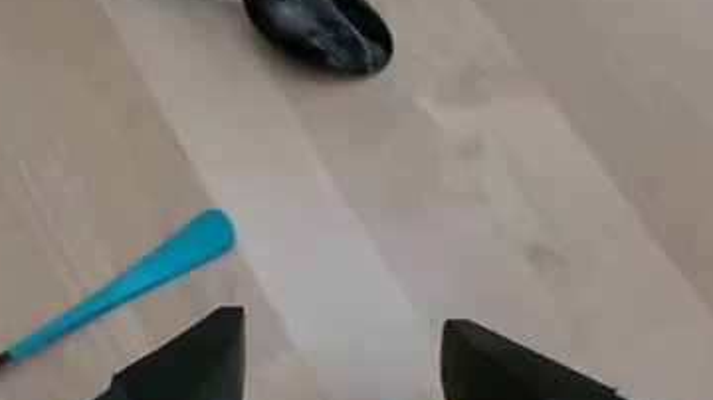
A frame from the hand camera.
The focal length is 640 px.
Judged from the camera's view, is the sentence 'the light-blue handle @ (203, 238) is not on the gripper's left' false or true?
A. true
B. false
=> B
Suppose the image is cut down the middle and the two halves trade places. Would the light-blue handle then sit in the left-hand half?
A. no
B. yes
=> A
